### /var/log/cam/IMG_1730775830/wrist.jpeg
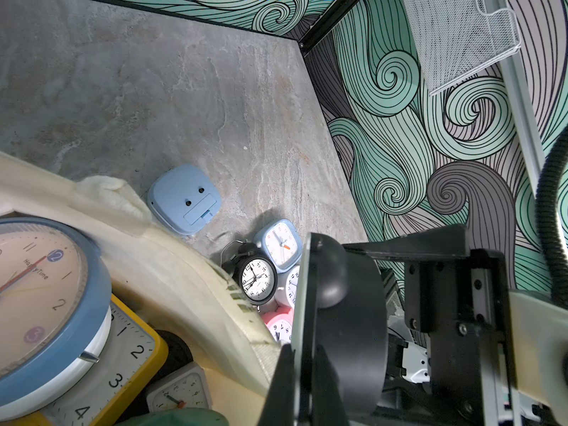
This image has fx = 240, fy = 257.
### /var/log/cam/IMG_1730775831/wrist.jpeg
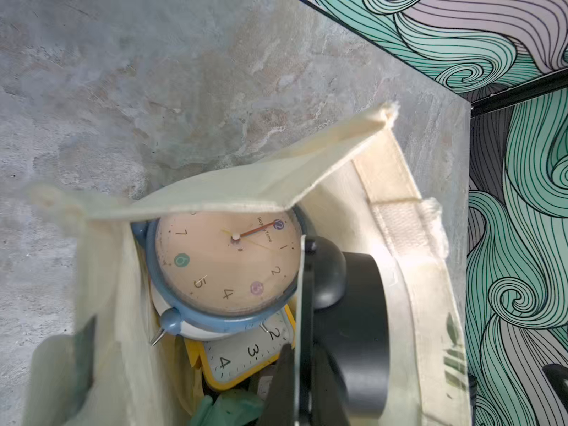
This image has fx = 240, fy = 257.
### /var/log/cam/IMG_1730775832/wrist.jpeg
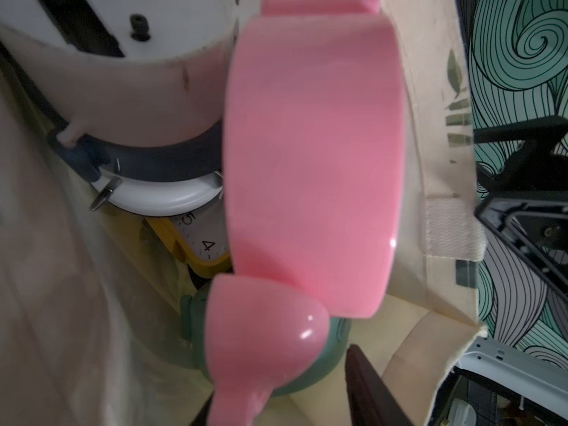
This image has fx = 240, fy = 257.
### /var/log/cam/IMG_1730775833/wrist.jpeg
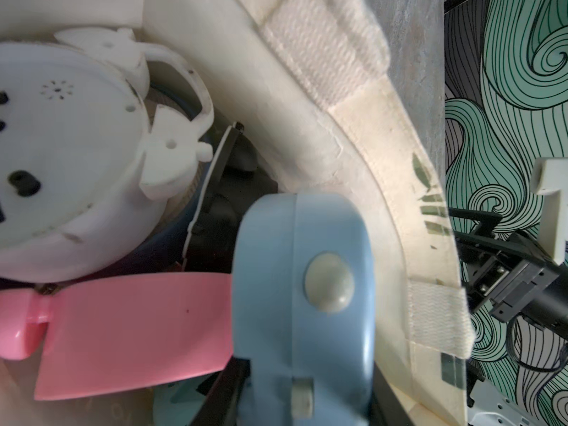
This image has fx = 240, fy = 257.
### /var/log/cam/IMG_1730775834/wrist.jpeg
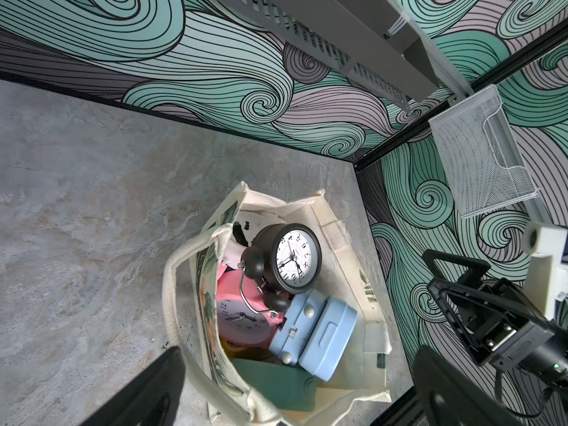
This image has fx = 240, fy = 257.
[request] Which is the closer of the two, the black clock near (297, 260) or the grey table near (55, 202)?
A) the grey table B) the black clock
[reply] B) the black clock
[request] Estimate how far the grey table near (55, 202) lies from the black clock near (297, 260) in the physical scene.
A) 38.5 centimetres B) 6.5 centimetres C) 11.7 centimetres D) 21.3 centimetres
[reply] A) 38.5 centimetres
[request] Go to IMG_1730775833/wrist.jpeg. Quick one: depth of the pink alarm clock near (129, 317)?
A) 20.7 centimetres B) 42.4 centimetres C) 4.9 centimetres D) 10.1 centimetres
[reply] D) 10.1 centimetres
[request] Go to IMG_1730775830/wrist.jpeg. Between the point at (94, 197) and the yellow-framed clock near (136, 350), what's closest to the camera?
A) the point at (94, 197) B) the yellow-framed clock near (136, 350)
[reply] A) the point at (94, 197)
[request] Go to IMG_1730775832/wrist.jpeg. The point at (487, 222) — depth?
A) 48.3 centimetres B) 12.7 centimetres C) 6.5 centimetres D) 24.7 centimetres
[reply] B) 12.7 centimetres
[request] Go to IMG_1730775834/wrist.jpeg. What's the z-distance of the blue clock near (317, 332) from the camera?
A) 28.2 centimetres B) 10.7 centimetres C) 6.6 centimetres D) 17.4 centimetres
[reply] A) 28.2 centimetres
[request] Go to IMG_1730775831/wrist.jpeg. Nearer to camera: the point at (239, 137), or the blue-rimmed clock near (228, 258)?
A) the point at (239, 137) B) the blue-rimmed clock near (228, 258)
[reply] B) the blue-rimmed clock near (228, 258)
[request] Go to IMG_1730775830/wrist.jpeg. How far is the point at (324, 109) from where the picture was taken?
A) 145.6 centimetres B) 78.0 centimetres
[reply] B) 78.0 centimetres
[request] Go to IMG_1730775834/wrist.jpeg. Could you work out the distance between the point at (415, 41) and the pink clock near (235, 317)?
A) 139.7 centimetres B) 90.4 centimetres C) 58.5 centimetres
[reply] C) 58.5 centimetres
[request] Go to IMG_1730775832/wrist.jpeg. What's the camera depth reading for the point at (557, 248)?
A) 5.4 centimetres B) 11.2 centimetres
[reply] B) 11.2 centimetres
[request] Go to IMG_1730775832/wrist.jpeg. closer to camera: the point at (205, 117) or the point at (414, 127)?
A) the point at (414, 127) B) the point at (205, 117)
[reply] B) the point at (205, 117)
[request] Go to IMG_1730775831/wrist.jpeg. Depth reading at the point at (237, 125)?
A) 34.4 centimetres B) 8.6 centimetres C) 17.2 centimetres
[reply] A) 34.4 centimetres
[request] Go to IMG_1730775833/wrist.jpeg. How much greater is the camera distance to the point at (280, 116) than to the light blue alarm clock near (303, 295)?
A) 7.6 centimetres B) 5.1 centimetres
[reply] B) 5.1 centimetres
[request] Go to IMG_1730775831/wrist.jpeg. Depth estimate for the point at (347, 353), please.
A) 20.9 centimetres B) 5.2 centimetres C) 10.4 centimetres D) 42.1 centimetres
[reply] C) 10.4 centimetres
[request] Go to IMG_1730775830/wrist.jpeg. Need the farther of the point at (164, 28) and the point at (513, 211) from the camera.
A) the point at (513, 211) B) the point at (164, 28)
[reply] A) the point at (513, 211)
